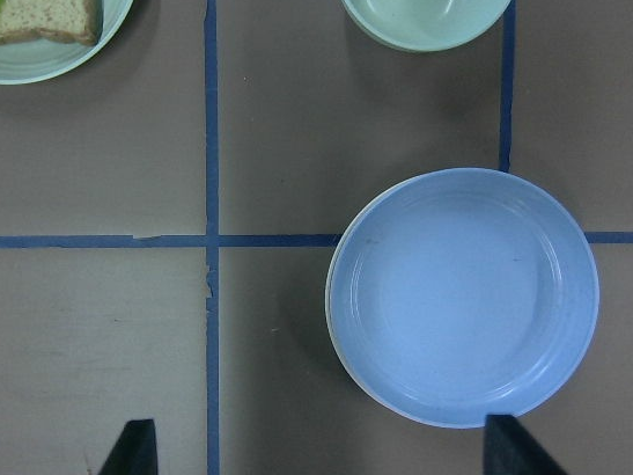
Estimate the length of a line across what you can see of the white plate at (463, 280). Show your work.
True span: about 21.5 cm
Edge pixels: (330, 334), (593, 260)
Span in the image = sqrt((593 - 330)^2 + (334 - 260)^2) = 273 px
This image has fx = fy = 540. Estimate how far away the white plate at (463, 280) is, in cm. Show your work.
Depth = focal length * true span / span in the image = 540 * 21.5 / 273 = 42.5 cm
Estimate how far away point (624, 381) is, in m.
0.48
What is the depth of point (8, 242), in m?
0.44
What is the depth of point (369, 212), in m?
0.42
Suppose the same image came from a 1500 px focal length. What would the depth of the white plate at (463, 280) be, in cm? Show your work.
Depth = focal length * true span / span in the image = 1500 * 21.5 / 273 = 118.1 cm
